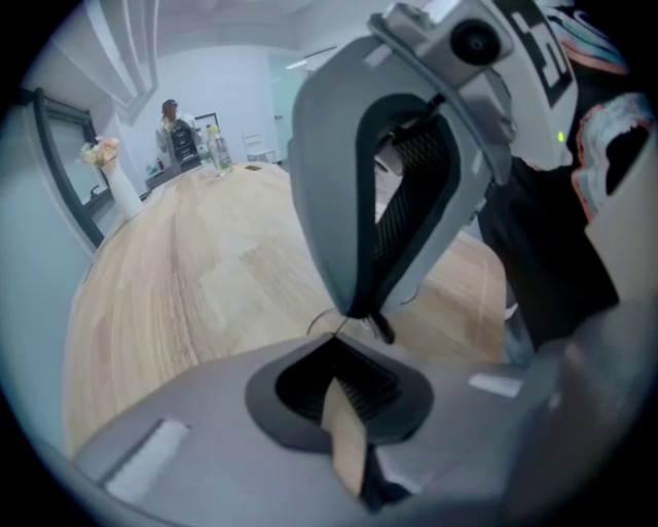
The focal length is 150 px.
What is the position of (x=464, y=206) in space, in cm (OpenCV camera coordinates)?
(7.9, -3.0, 7.2)

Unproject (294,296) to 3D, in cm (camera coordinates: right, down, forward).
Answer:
(-3.4, 3.7, 14.1)

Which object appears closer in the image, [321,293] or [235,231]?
[321,293]

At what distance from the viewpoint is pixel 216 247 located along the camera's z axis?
0.626ft

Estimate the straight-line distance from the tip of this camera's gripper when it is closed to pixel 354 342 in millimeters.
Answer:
37

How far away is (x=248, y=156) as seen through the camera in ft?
7.856

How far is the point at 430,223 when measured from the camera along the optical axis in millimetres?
74

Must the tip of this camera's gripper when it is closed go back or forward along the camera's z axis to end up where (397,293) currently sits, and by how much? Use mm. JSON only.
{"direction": "back", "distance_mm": 28}

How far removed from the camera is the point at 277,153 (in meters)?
2.792

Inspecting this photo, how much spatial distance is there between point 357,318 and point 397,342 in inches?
2.13

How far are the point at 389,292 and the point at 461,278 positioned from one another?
13.5cm

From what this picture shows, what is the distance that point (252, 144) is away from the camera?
7.682ft

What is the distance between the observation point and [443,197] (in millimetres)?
72

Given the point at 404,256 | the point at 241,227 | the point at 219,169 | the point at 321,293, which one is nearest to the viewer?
the point at 404,256

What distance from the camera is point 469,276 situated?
0.147 metres

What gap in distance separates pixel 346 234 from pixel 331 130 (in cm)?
4.4

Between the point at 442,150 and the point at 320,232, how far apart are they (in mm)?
82

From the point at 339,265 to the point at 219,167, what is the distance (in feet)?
2.073

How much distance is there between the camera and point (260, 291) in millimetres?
145

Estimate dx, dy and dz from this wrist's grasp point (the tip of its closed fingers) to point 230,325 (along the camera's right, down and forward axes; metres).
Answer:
(-0.098, 0.009, 0.010)

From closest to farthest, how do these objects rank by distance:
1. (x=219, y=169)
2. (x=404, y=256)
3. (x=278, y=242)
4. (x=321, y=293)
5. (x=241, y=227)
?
(x=404, y=256), (x=321, y=293), (x=278, y=242), (x=241, y=227), (x=219, y=169)

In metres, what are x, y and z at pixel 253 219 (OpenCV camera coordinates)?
(-0.125, -0.061, 0.234)

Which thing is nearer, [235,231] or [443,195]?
[443,195]

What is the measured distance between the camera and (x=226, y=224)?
0.229 metres

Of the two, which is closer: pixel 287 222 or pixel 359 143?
pixel 359 143

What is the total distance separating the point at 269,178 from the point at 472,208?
1.400ft

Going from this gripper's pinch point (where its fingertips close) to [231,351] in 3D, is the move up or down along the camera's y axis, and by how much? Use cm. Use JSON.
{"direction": "down", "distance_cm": 2.5}
